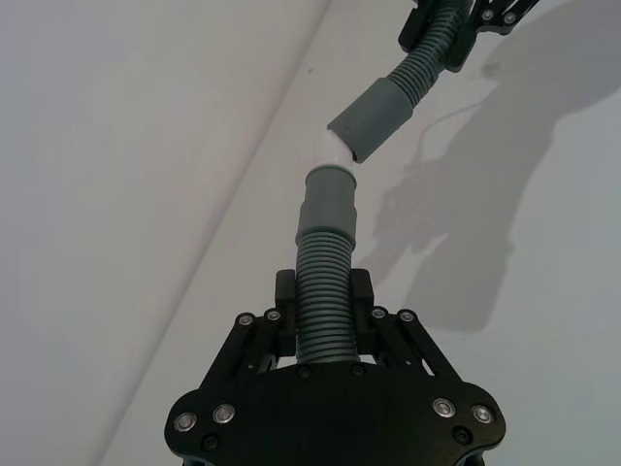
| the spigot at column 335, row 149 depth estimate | 166 millimetres |
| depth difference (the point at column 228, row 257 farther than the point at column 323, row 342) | 216 millimetres |
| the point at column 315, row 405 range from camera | 84 millimetres |
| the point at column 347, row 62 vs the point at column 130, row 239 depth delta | 104 millimetres |
